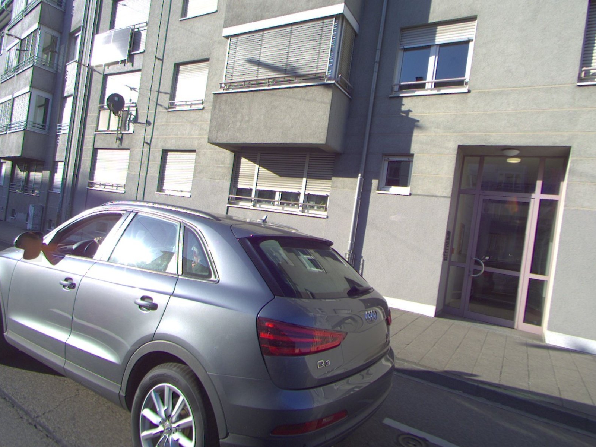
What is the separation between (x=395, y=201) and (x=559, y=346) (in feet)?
12.5

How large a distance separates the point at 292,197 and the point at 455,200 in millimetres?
4015

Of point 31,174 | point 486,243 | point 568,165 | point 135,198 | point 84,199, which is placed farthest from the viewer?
point 31,174

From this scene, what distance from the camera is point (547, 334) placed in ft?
20.6

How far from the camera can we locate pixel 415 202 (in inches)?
299

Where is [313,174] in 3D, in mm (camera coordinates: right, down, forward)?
(394, -1145, 9043)

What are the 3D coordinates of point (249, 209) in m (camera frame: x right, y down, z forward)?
(-1.29, -0.35, 9.90)

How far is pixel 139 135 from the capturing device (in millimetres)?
12686

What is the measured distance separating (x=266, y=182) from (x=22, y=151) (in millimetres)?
13066

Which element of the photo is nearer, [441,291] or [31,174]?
[441,291]

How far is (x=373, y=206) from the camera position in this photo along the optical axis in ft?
26.4

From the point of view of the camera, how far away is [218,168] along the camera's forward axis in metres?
10.6

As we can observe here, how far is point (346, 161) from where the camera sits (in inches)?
335

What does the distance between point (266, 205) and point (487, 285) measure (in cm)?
771

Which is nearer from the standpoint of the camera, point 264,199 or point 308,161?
point 308,161

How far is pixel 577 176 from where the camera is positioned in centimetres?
618

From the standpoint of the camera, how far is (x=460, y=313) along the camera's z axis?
7628mm

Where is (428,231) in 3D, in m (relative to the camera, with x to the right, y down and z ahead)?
(2.66, 0.15, 7.39)

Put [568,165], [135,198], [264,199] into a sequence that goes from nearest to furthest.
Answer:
[568,165], [264,199], [135,198]

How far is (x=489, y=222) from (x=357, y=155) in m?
5.83

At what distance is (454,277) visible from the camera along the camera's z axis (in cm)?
904

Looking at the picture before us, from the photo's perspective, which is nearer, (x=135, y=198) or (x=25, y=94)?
(x=135, y=198)

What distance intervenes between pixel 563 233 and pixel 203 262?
633 cm
